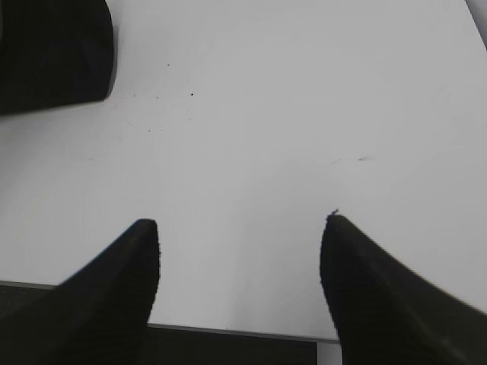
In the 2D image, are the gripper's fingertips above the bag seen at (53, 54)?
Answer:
no
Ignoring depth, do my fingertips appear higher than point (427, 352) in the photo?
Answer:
yes
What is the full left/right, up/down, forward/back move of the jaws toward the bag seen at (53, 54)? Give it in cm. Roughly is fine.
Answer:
left: 20, then up: 2, then forward: 32
